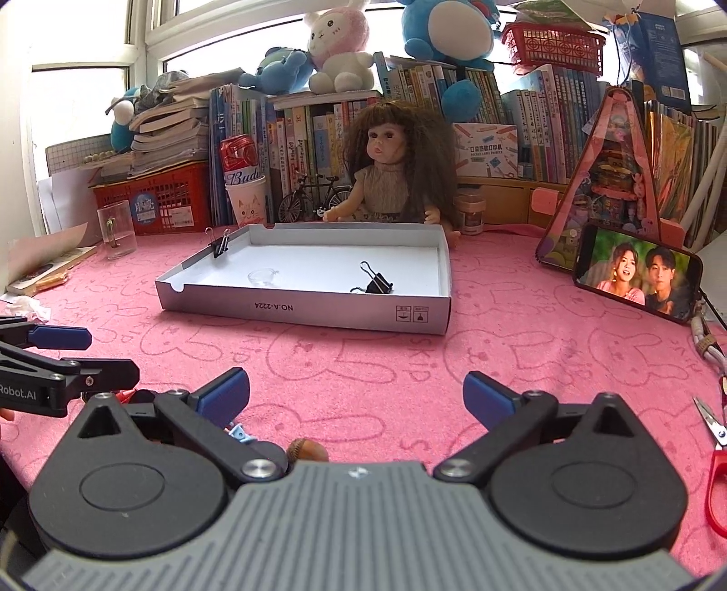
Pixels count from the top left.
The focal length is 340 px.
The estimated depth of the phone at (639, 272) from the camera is 0.290 m.
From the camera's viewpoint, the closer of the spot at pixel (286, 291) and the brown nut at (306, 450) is the brown nut at (306, 450).
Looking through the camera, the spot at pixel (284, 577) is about 0.032 m away.
